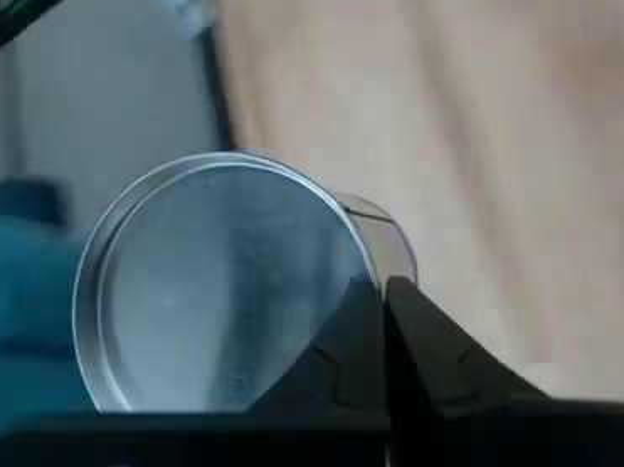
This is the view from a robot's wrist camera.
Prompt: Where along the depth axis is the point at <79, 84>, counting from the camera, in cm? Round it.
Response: ~174 centimeters.

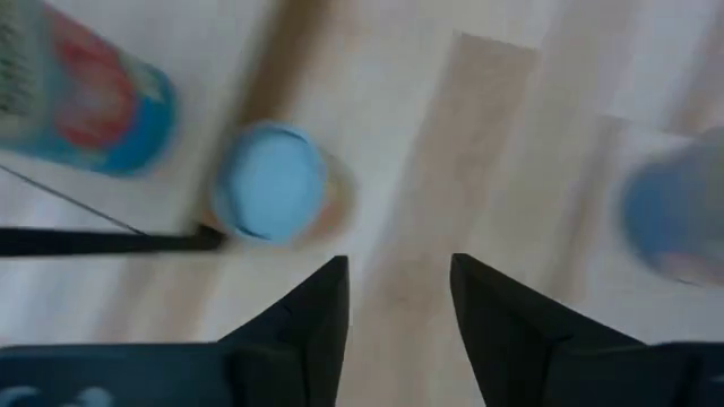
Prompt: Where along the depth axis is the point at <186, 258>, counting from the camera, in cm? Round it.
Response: ~24 centimeters.

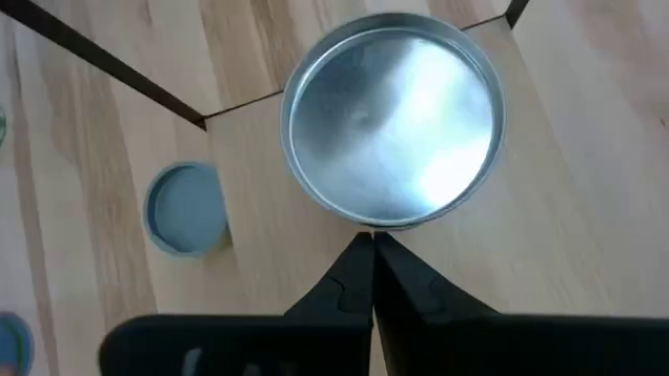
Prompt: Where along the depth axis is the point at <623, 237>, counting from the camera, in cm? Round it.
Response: ~22 centimeters.

